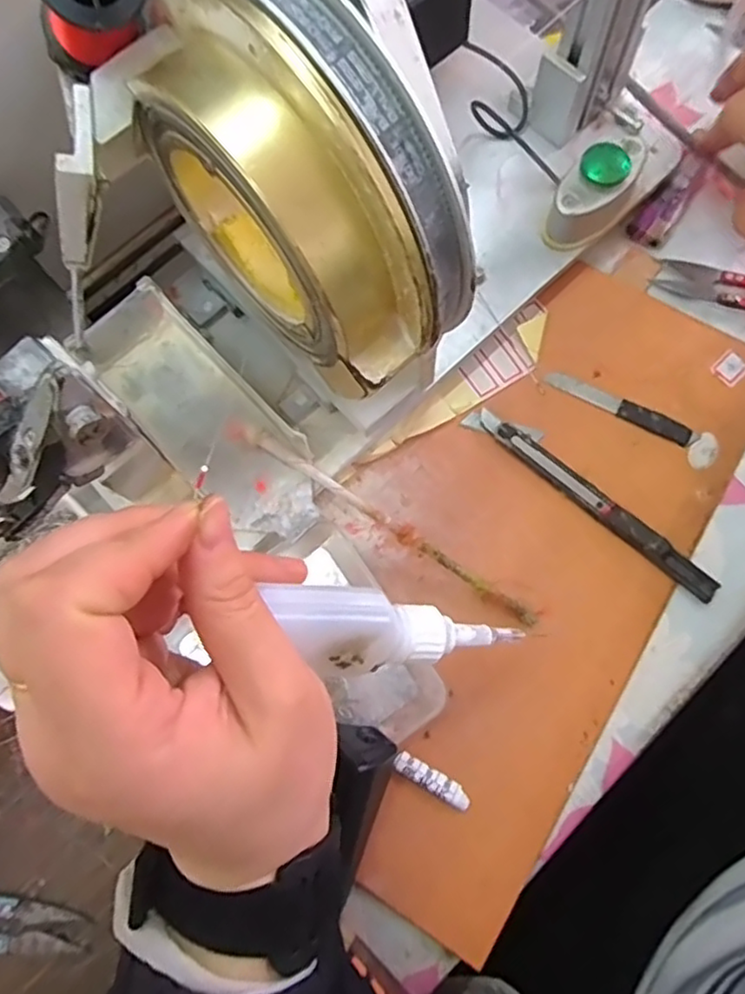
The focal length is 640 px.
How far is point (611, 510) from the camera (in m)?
0.31
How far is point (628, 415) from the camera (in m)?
0.33
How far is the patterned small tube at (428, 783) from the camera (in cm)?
28.5
